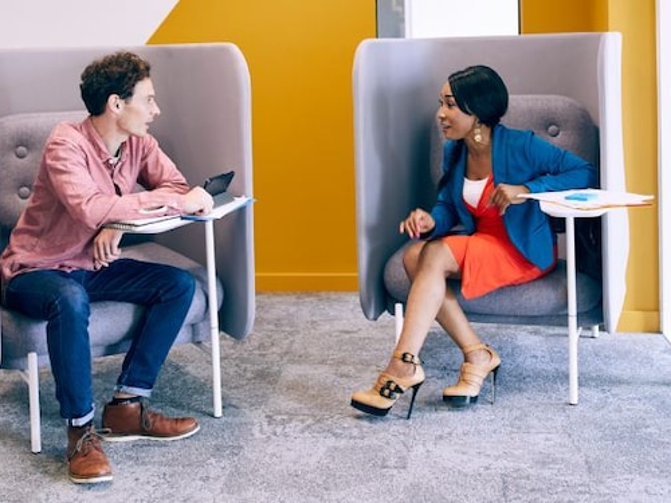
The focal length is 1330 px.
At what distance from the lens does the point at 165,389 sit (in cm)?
387

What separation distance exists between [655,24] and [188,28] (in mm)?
1855

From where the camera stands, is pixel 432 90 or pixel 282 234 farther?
pixel 282 234

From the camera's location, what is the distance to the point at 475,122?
366cm

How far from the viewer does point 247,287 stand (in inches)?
143

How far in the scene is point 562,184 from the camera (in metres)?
3.60

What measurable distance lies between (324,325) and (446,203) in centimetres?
106

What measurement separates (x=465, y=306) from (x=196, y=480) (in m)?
0.98

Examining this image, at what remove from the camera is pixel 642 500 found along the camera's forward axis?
2889mm

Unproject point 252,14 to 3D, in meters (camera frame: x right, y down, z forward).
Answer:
(-0.32, -0.93, 5.20)

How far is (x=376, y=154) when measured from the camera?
3853 millimetres

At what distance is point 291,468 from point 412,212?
94 cm

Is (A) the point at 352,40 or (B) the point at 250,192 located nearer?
(B) the point at 250,192

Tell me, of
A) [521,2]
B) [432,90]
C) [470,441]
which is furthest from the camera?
[521,2]

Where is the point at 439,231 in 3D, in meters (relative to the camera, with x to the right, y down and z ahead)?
(0.29, -0.06, 3.74)

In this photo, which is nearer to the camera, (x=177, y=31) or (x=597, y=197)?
(x=597, y=197)

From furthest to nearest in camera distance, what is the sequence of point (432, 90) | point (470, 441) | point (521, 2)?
point (521, 2) > point (432, 90) > point (470, 441)

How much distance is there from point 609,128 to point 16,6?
271 centimetres

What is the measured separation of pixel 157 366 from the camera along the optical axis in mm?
3390

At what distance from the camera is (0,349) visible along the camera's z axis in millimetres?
3259

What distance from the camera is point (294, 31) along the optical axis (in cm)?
519

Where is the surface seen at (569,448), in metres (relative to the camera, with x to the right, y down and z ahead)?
(0.57, 0.48, 3.26)

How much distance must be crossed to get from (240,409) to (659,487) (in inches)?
46.7
